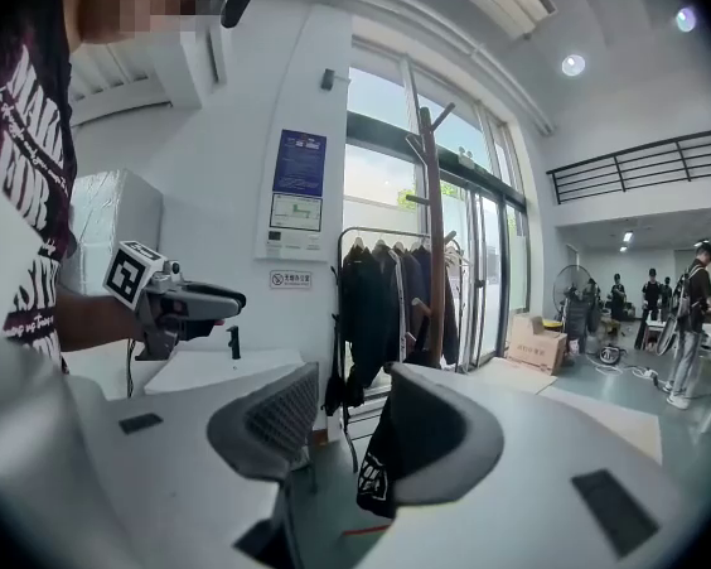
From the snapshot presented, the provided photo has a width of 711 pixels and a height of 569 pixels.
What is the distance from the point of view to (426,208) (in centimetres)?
173.3

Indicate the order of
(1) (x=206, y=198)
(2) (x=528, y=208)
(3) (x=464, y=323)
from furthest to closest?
1. (2) (x=528, y=208)
2. (3) (x=464, y=323)
3. (1) (x=206, y=198)

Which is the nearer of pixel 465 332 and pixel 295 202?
pixel 295 202

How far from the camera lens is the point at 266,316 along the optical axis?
1034 mm

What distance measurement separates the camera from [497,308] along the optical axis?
2.392m

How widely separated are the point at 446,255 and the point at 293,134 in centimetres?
130.3

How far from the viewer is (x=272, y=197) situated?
0.985 meters

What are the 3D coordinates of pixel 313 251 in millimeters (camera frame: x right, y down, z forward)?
(-248, -191, 1089)

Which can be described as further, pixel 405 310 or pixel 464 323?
pixel 464 323

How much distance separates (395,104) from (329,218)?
1.932 metres

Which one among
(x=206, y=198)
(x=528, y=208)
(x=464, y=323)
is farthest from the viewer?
(x=528, y=208)

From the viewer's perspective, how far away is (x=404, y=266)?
1.043 m

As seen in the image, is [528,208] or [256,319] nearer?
[256,319]

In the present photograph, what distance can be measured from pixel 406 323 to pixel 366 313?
0.732ft

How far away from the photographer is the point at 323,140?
106.1 cm

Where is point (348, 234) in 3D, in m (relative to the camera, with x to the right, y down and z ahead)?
(-0.045, -0.322, 1.185)

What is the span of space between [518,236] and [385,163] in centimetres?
277.1

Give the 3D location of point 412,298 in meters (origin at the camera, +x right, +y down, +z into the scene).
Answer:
(0.322, 0.080, 1.045)

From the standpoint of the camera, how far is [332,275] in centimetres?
114.6

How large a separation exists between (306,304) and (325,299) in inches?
4.61

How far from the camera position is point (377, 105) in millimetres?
1592

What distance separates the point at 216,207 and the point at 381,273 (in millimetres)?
1011

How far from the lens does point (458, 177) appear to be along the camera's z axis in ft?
6.423
